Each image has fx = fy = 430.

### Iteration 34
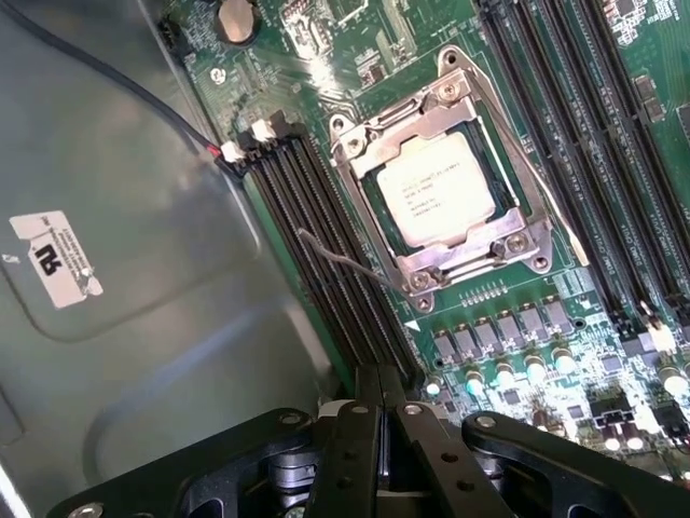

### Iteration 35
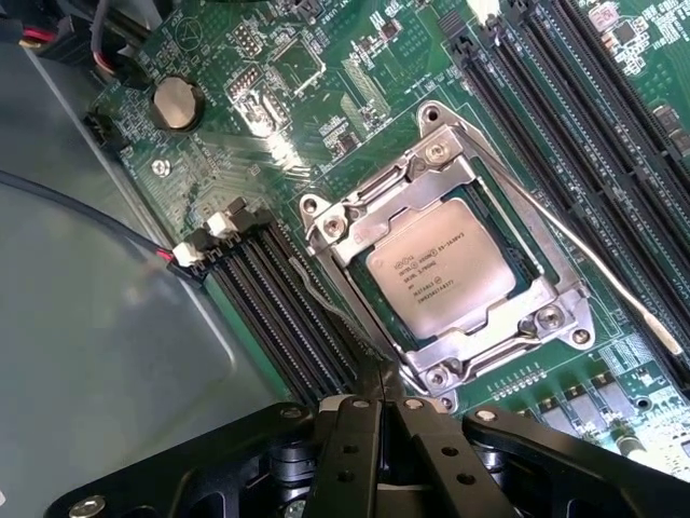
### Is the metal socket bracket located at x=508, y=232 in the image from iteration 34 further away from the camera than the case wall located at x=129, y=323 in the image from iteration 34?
yep

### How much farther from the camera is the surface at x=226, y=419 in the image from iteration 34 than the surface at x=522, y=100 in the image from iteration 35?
0.029 m

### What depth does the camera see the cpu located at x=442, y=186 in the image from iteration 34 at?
0.183 m

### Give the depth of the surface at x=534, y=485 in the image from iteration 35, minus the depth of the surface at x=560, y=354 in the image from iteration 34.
-0.095 m

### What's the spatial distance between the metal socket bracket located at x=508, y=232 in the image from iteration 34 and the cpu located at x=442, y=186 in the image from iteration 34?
0.034 m

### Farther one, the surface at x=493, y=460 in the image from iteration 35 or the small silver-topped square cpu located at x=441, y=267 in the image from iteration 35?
the small silver-topped square cpu located at x=441, y=267 in the image from iteration 35

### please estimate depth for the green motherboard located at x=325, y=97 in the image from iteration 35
0.160 m

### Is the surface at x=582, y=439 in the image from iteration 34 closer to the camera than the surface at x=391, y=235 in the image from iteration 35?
nope

